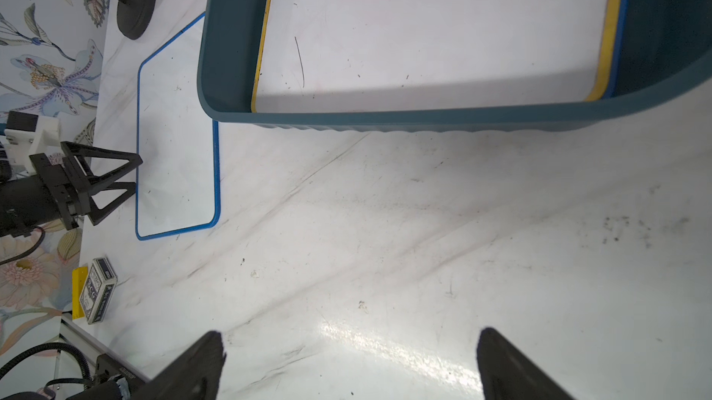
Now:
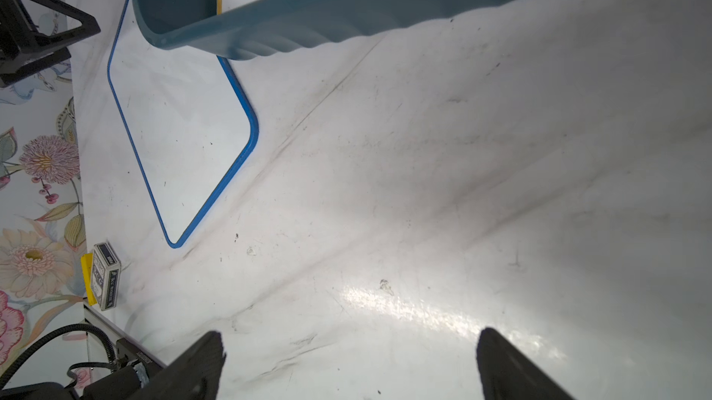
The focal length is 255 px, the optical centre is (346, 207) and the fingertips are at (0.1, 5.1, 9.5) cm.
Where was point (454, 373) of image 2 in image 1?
[408, 374]
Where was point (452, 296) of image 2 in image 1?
[409, 314]
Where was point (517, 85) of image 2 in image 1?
[453, 177]
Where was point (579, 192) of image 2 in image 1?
[486, 247]
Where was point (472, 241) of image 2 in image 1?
[423, 275]
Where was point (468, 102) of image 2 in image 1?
[423, 183]
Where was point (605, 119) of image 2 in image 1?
[500, 204]
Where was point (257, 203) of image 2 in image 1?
[265, 234]
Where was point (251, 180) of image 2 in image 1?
[262, 216]
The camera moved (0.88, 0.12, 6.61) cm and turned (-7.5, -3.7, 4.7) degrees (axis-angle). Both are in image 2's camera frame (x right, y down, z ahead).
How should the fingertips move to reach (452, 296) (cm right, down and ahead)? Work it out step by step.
In image 1: (409, 314)
Lens distortion: small, but non-square pixels can throw off triangulation
Depth by eye ≈ 15.2 cm
Right of the camera ≈ 6.3 cm
Down from the camera ≈ 5.0 cm
From the fingertips = (right, down, depth) - fingertips = (6.3, 5.0, 15.2) - (0.1, 5.1, 9.5) = (6.2, -0.1, 5.7) cm
Would the fingertips close on that exact spot? no
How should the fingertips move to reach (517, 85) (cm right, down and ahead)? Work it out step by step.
In image 1: (453, 177)
Lens distortion: small, but non-square pixels can throw off triangulation
Depth by eye ≈ 12.9 cm
Right of the camera ≈ 8.7 cm
Down from the camera ≈ -5.8 cm
From the fingertips = (right, down, depth) - fingertips = (8.7, -5.8, 12.9) - (0.1, 5.1, 9.5) = (8.6, -10.9, 3.4) cm
Would the fingertips close on that exact spot? no
